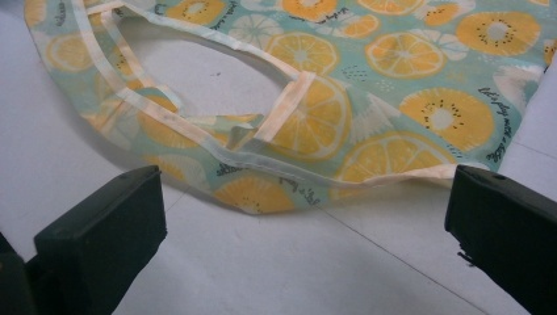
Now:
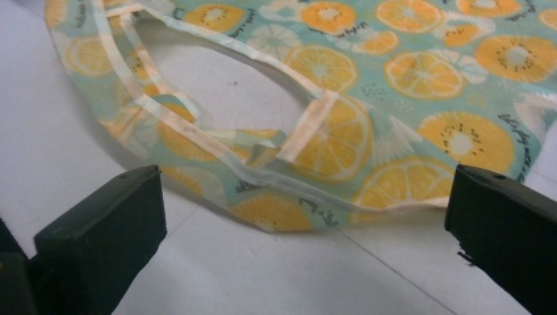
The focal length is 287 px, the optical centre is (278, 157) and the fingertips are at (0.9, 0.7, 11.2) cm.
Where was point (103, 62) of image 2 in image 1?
[83, 58]
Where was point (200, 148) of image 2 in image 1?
[180, 135]
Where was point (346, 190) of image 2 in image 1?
[326, 169]
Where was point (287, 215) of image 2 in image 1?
[269, 196]
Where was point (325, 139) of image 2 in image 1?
[303, 119]
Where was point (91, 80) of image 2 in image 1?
[71, 75]
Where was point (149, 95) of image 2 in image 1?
[131, 88]
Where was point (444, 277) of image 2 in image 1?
[428, 249]
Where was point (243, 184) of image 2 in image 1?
[223, 167]
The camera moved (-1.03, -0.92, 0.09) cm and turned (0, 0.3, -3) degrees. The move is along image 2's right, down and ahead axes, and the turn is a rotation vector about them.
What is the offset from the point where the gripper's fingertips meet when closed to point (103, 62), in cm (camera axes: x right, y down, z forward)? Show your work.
Match in image 1: (83, 58)
Lens distortion: small
With the camera's turn undone = (83, 58) rotated by (0, -0.3, 3) degrees = (86, 48)
Disparity in x = 86 - 103 = -17 px
Pixels from centre = 86 - 278 = -192 px
Depth = (focal length * move right - pixels from centre * move ahead) / disparity = (287 * (-1.03) - (-192) * 0.09) / (-17) = (-295.61 - (-17.28)) / (-17) = -278.33 / (-17) = 16.4 cm
Right of the camera = (x - centre x) * depth / focal length = (103 - 278) * 16.4 / 287 = -10.0 cm
Down from the camera = (y - centre y) * depth / focal length = (62 - 157) * 16.4 / 287 = -5.4 cm
Offset = (right, down, depth) - fingertips = (-10.0, -5.4, 16.4) - (0.9, 0.7, 11.2) = (-10.9, -6.1, 5.2) cm
Would closing now pinch that exact spot? no
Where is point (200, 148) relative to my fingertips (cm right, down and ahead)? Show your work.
Match in image 1: (180, 135)
Lens distortion: small
With the camera's turn undone = (180, 135) rotated by (0, -0.3, 3) degrees = (180, 130)
Disparity in x = 180 - 200 = -20 px
Pixels from centre = 180 - 278 = -98 px
Depth = (focal length * move right - pixels from centre * move ahead) / disparity = (287 * (-1.03) - (-98) * 0.09) / (-20) = (-295.61 - (-8.82)) / (-20) = -286.79 / (-20) = 14.3 cm
Right of the camera = (x - centre x) * depth / focal length = (200 - 278) * 14.3 / 287 = -3.9 cm
Down from the camera = (y - centre y) * depth / focal length = (148 - 157) * 14.3 / 287 = -0.4 cm
Offset = (right, down, depth) - fingertips = (-3.9, -0.4, 14.3) - (0.9, 0.7, 11.2) = (-4.8, -1.1, 3.1) cm
Would closing now pinch that exact spot? no
